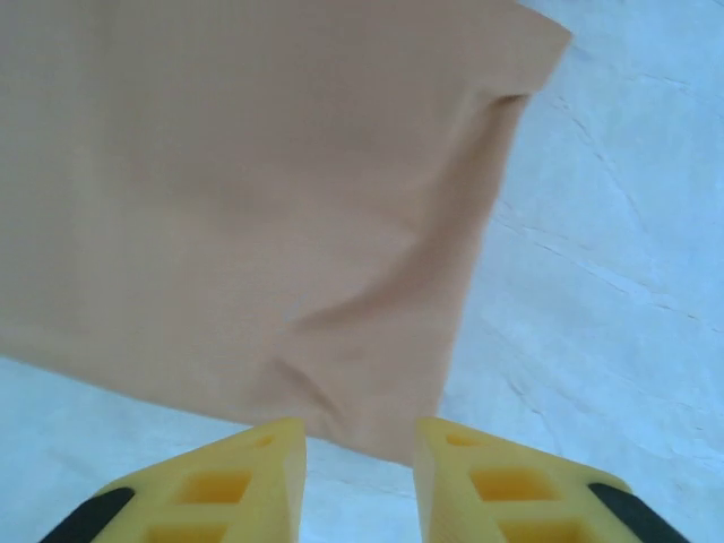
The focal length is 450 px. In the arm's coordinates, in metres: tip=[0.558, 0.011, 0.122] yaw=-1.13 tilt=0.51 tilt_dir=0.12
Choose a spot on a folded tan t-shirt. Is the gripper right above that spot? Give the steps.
Folded tan t-shirt: at (248, 191)
Going straight down, the gripper lands at: (318, 363)
Error right in the image: about -0.028 m
Error up in the image: about 0.072 m
Image right, in the arm's axes = (cos(yaw), sin(yaw)) = (cos(-1.13), sin(-1.13)) = (0.427, -0.904)
Image up, in the arm's axes = (-sin(yaw), cos(yaw)) = (0.904, 0.427)
Move = error right * image right + error up * image up = -0.028 * (0.427, -0.904) + 0.072 * (0.904, 0.427) = (0.053, 0.056) m
Target = tip + move = (0.558, 0.011) + (0.053, 0.056) = (0.611, 0.067) m
Distance to move = sqrt(0.053^2 + 0.056^2) = 0.077 m
Lined up (within 0.02 m)? 0.077 >= 0.02, so no
